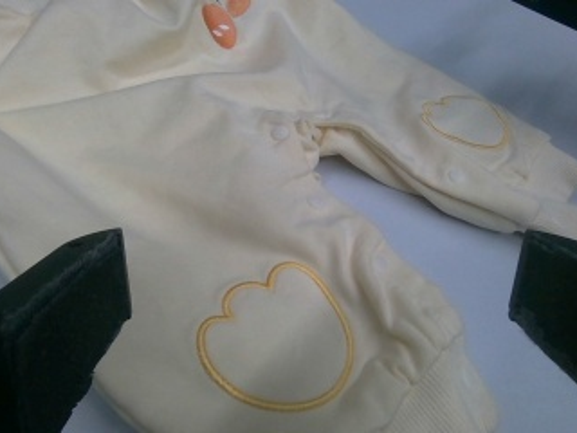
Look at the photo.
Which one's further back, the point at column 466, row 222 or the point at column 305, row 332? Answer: The point at column 466, row 222, it's more distant.
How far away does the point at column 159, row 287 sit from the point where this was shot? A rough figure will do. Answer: It's roughly 15 cm from the lens.
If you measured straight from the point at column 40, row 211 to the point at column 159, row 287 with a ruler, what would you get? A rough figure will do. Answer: About 6 cm, straight-line.
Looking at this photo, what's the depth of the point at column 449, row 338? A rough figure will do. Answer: 15 cm or so.
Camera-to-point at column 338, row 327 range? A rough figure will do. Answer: Close to 16 cm.
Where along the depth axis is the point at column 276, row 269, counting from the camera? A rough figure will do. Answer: The camera is 17 cm from the point at column 276, row 269.
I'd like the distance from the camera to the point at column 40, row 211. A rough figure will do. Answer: Approximately 15 cm.
